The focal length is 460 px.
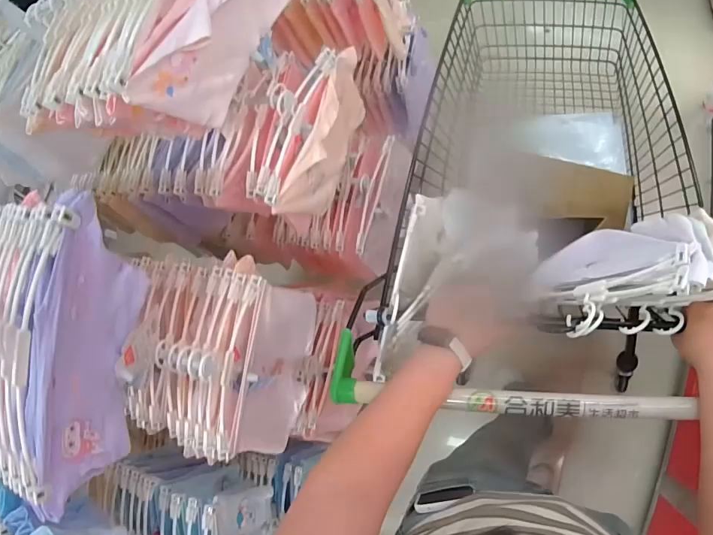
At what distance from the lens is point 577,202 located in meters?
0.96

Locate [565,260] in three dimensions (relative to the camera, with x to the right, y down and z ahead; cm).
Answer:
(30.9, -1.4, 64.2)

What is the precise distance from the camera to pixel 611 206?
935mm

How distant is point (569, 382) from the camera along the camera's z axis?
5.010ft

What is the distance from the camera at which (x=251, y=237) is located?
3.657 ft

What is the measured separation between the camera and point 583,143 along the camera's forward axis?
3.198 ft

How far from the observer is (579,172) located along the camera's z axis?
0.97 metres

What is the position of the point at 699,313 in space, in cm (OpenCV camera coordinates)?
(39.8, 4.5, 43.3)

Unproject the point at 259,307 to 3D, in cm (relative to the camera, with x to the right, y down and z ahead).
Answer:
(-14.2, 5.4, 66.5)

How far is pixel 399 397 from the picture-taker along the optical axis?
0.44 metres

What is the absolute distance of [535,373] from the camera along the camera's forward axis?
1.60m

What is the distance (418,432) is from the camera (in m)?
0.43
